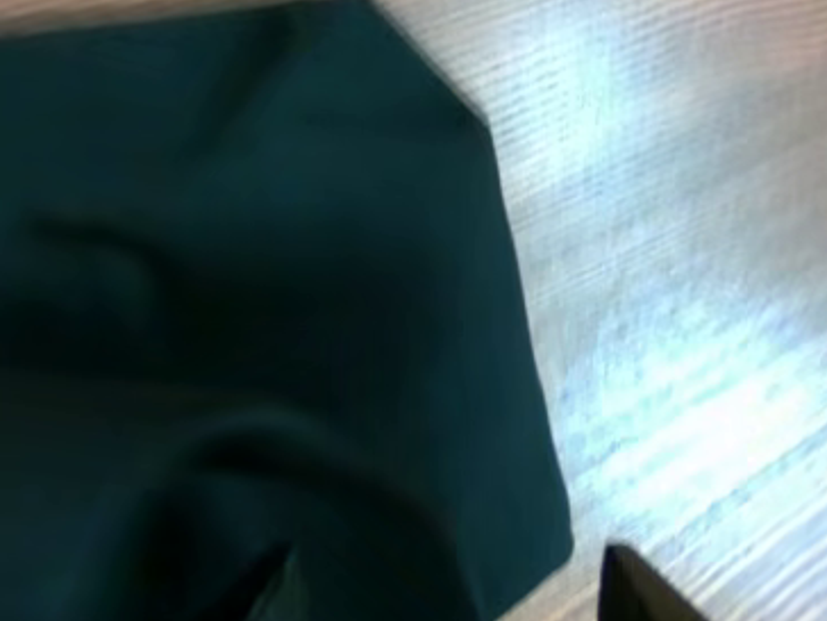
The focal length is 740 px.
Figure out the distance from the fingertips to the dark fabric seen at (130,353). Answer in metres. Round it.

0.09

